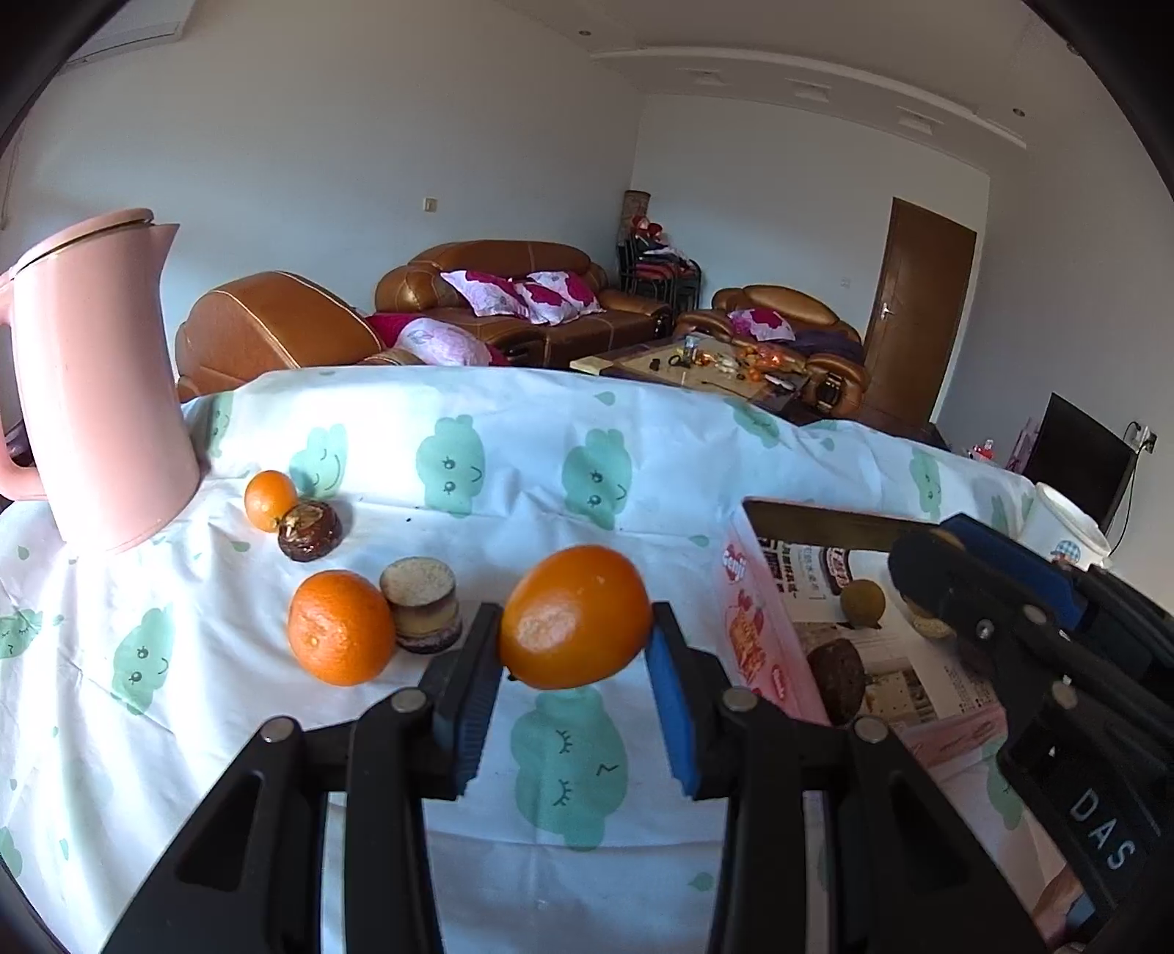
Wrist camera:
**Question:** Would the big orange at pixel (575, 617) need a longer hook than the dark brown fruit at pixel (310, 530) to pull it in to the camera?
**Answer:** no

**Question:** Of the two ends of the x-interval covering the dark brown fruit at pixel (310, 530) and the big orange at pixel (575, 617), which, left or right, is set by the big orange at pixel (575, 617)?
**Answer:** right

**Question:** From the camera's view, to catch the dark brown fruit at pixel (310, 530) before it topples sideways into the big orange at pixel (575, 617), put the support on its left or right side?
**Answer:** right

